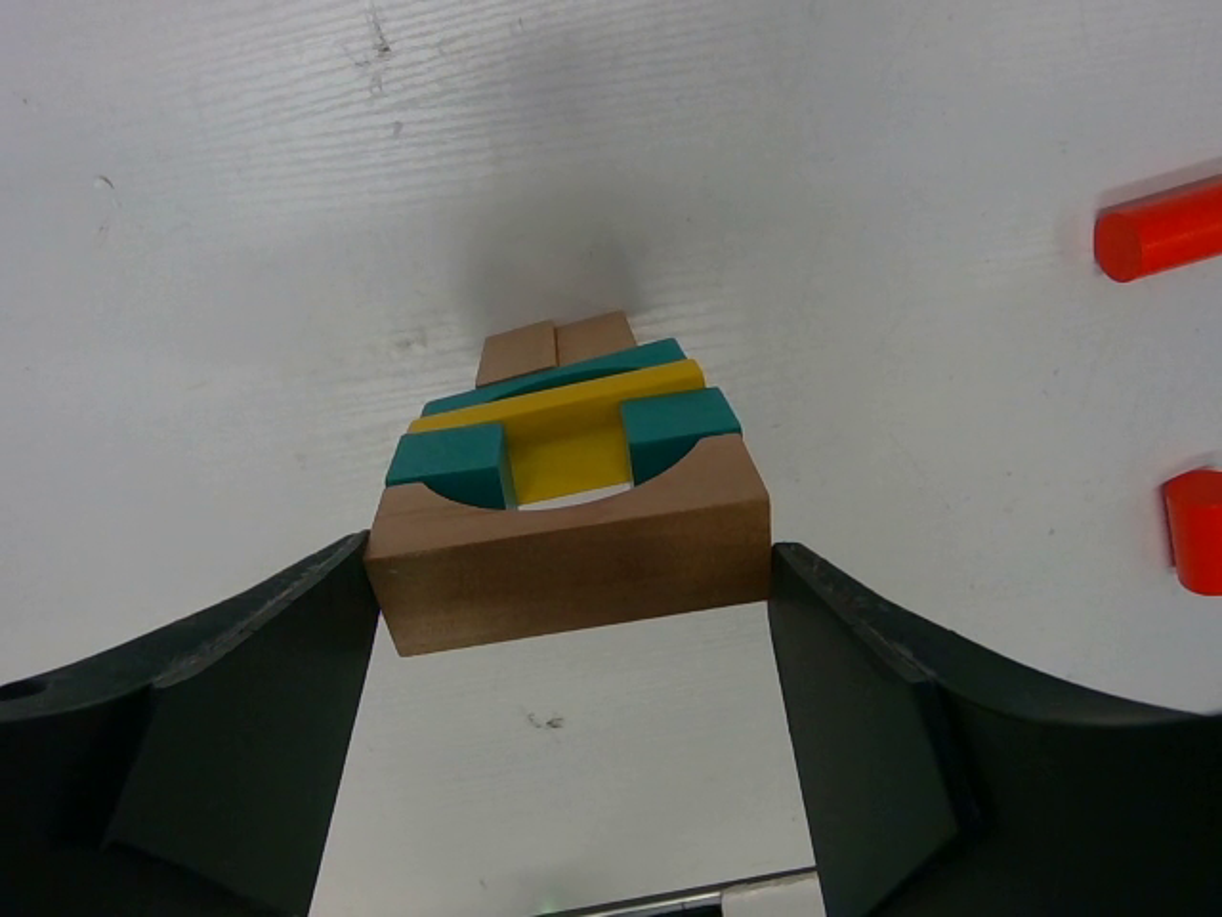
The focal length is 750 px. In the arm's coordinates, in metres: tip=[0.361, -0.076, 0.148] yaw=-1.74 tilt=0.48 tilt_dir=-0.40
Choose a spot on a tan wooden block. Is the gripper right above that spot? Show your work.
Tan wooden block: at (680, 543)
Spot straight below the gripper: (576, 555)
Offset right in the picture ≈ 0.018 m
Offset up in the picture ≈ 0.008 m
Picture right, in the arm's axes = (cos(yaw), sin(yaw)) = (cos(-1.74), sin(-1.74)) = (-0.168, -0.986)
Picture up, in the arm's axes = (-sin(yaw), cos(yaw)) = (0.986, -0.168)
Move = offset right · picture right + offset up · picture up = 0.018 · (-0.168, -0.986) + 0.008 · (0.986, -0.168) = (0.005, -0.019) m
New position = tip + move = (0.361, -0.076) + (0.005, -0.019) = (0.366, -0.095) m
Distance to move = √(0.005² + (-0.019)²) = 0.01965 m
Lined up (within 0.02 m)? 0.01965 < 0.02, so yes
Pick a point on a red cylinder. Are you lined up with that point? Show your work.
Red cylinder: at (1194, 495)
Spot straight below the gripper: (576, 555)
Offset right in the picture ≈ 0.257 m
Offset up in the picture ≈ -0.052 m, ignoring height (the point only appears above the landing spot because of the viewpoint)
Picture right, in the arm's axes = (cos(yaw), sin(yaw)) = (cos(-1.74), sin(-1.74)) = (-0.168, -0.986)
Picture up, in the arm's axes = (-sin(yaw), cos(yaw)) = (0.986, -0.168)
Move = offset right · picture right + offset up · picture up = 0.257 · (-0.168, -0.986) + (-0.052) · (0.986, -0.168) = (-0.094, -0.245) m
New position = tip + move = (0.361, -0.076) + (-0.094, -0.245) = (0.267, -0.321) m
Distance to move = √((-0.094)² + (-0.245)²) = 0.262 m
Lined up (within 0.02 m)? 0.262 ≥ 0.02, so no
